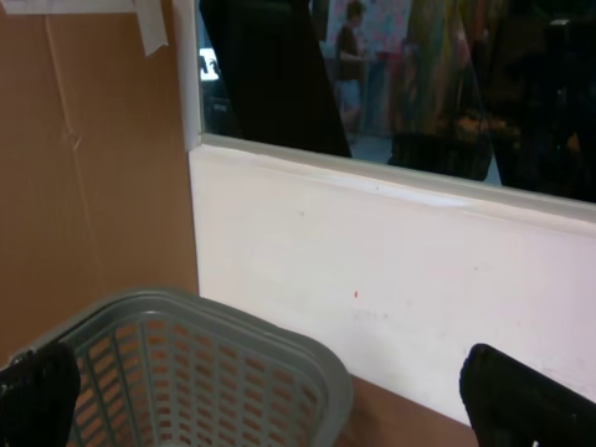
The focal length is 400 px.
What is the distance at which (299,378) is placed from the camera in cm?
40.8

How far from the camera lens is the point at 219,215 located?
30.31 inches

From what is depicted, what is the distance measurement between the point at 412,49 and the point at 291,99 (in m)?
0.20

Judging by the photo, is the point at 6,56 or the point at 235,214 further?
the point at 235,214

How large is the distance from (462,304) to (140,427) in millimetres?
477

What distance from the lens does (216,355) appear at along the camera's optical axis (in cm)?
45.3

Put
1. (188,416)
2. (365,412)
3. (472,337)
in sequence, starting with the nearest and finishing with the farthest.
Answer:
1. (188,416)
2. (472,337)
3. (365,412)

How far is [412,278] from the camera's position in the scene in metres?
0.62

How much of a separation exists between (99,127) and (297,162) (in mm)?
309

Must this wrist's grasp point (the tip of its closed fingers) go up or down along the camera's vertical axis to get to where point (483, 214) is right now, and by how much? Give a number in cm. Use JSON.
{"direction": "up", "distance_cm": 4.6}

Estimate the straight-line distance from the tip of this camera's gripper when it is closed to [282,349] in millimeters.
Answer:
330

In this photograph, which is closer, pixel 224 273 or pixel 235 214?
pixel 235 214

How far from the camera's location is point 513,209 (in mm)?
535

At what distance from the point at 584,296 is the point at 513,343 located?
4.40 inches

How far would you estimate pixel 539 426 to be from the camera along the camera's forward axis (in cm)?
7.1

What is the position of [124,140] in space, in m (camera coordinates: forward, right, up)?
(0.607, -0.270, 0.128)

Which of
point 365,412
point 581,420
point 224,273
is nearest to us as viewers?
point 581,420

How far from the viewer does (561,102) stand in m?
0.50

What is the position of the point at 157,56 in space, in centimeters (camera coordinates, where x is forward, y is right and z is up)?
(62.6, -22.5, 26.6)

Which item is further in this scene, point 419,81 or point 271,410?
point 419,81

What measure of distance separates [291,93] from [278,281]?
33.4cm

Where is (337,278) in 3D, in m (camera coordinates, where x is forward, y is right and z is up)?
(0.688, 0.065, -0.093)

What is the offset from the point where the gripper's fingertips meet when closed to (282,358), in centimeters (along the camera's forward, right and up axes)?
(32.0, -0.8, -10.5)

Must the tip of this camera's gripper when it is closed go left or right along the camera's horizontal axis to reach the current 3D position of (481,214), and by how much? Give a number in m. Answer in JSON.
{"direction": "right", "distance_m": 0.247}

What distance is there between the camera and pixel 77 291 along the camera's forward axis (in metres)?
0.59

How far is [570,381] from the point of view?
558 millimetres

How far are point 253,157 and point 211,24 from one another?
24.0cm
